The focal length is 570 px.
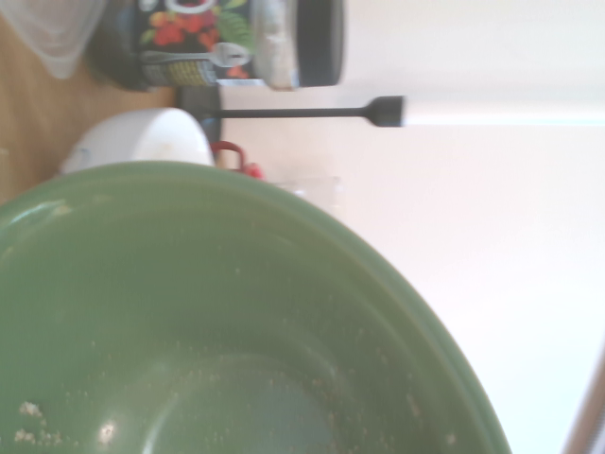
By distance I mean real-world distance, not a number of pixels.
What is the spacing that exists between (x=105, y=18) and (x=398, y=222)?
431 millimetres

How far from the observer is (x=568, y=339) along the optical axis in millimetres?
730

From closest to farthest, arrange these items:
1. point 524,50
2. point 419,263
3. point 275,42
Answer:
point 275,42
point 524,50
point 419,263

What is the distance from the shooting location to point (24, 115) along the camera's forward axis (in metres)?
0.305

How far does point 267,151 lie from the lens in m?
0.671

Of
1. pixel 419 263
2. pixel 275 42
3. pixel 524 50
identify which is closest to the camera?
pixel 275 42

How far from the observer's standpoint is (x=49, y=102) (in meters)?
0.324

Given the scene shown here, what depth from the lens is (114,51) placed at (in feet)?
1.167

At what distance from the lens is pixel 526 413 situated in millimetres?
809

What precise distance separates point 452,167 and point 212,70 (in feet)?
1.172

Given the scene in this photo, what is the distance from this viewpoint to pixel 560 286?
2.272 feet

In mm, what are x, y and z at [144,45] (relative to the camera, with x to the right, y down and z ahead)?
(-98, -108, 356)

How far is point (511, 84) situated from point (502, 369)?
393mm

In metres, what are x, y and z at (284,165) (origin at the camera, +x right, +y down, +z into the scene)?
(-0.023, -0.066, 0.677)

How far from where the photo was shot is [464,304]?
731 millimetres

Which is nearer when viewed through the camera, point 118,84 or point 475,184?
point 118,84

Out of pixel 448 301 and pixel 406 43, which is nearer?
pixel 406 43

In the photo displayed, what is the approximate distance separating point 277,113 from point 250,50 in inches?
11.23

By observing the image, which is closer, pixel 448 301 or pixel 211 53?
pixel 211 53

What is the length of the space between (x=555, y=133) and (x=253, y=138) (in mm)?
325

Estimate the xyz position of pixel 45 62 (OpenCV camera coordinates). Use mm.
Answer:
(-139, -85, 311)

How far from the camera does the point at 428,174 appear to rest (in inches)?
25.51

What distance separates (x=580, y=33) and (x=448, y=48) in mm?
120
